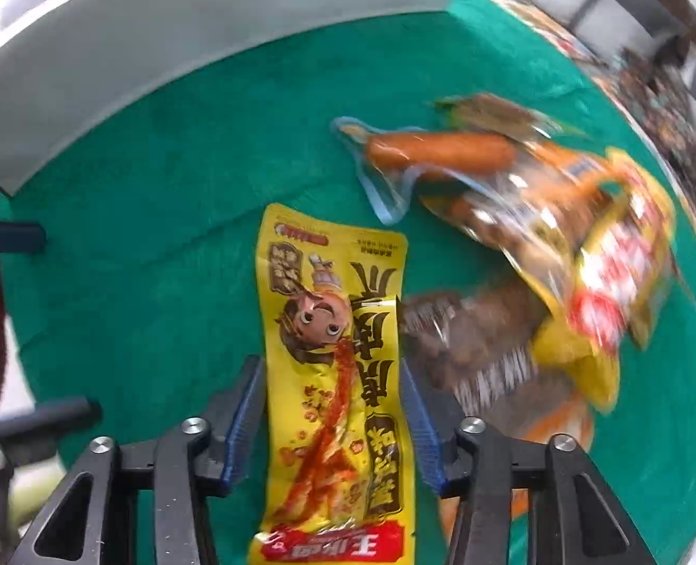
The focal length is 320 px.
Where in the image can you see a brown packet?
[481,347]

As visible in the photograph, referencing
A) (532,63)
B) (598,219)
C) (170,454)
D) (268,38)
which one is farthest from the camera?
(532,63)

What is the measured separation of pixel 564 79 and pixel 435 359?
41.7cm

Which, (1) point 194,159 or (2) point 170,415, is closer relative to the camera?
(2) point 170,415

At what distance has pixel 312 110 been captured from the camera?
170 millimetres

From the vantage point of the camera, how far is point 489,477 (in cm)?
5.8

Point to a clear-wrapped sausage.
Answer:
[439, 150]

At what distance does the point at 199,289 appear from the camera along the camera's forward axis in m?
0.127

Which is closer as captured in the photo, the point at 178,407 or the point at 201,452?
the point at 201,452

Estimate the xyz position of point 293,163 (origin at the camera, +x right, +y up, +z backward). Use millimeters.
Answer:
(-27, 61, -155)

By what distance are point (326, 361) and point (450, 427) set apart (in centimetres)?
5.2

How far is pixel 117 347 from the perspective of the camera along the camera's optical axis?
0.363ft

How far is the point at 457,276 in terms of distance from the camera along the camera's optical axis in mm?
152

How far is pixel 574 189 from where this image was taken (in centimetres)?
13.6

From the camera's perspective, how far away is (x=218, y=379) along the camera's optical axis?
0.383ft

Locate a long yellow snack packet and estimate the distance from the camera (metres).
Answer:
(334, 353), 0.115 metres

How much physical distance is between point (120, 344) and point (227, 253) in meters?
0.063

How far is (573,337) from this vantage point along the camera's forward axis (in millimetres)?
116

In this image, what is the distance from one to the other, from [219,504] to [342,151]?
17.8cm

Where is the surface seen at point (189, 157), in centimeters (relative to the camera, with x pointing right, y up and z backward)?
(-8.2, 6.6, -14.6)
